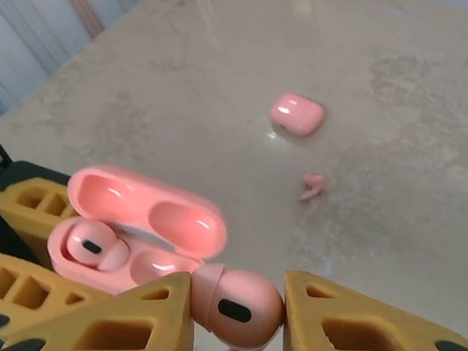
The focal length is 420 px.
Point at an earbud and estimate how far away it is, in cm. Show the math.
Position in the image: (237, 304)
Edge pixels: (206, 328), (279, 294)
Size in the image = √((279 − 206)² + (328 − 294)²) = 81 px
Real size ≈ 1.6 cm
Depth = focal length × real size ÷ size in the image = 420 × 1.6 ÷ 81 = 8.3 cm
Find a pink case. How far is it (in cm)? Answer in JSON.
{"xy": [112, 195], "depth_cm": 15.5}
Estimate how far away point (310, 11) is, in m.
0.623
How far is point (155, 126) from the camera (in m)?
0.552
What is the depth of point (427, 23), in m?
0.547
